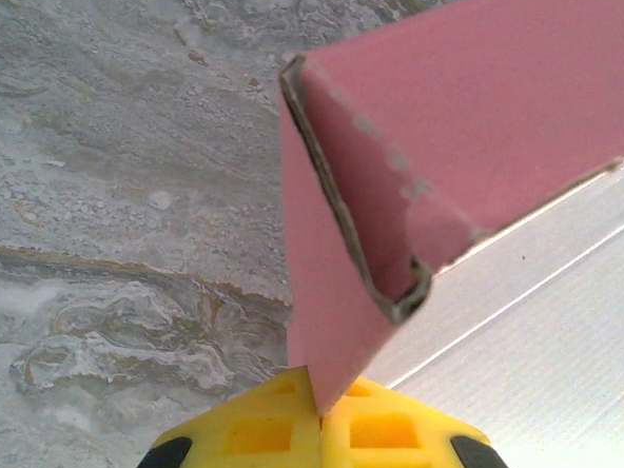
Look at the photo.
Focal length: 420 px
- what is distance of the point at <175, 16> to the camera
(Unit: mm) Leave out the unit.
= 230
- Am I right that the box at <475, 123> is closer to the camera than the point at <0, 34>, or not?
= yes
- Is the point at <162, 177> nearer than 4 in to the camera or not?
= no
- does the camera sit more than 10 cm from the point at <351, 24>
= yes
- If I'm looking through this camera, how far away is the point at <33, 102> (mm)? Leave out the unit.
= 208
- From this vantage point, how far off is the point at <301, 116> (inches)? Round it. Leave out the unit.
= 2
